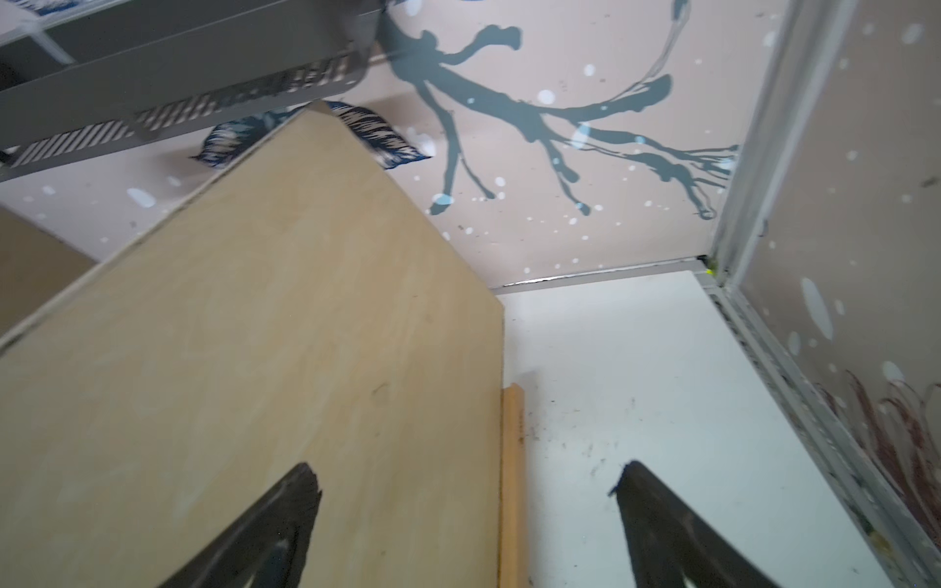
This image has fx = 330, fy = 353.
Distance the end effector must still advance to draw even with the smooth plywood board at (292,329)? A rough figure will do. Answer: 10 centimeters
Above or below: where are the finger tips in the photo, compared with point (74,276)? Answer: Below
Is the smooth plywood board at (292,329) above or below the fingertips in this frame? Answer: Above
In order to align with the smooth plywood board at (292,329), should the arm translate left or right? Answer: Left
